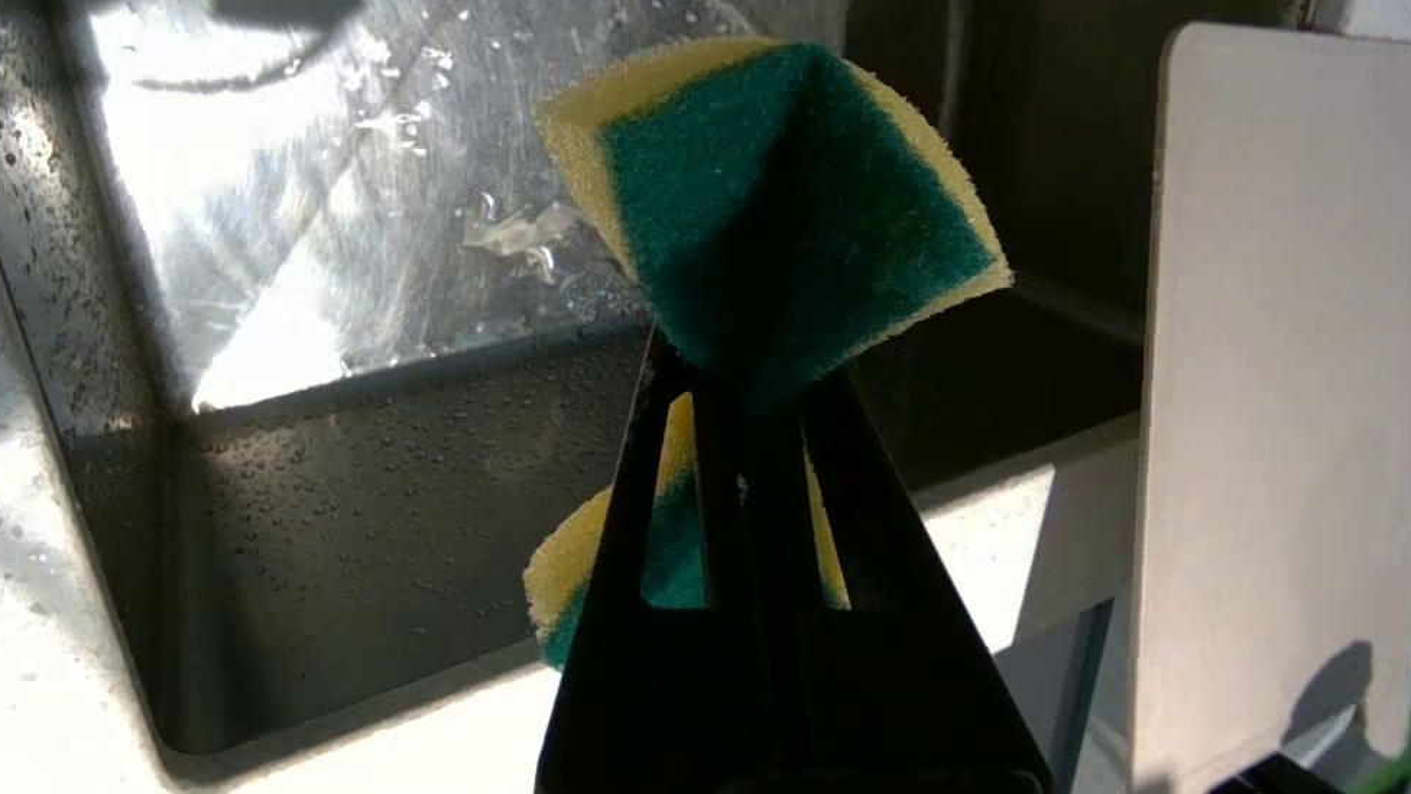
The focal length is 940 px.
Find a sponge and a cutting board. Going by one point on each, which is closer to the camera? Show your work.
Sponge: pixel (771, 188), depth ≈ 9.7 cm
Cutting board: pixel (1317, 126), depth ≈ 39.5 cm
Compare the depths: 9.7 < 39.5
Closer to the camera: sponge
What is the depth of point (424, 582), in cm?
35.4
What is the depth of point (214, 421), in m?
0.439
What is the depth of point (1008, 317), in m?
0.552
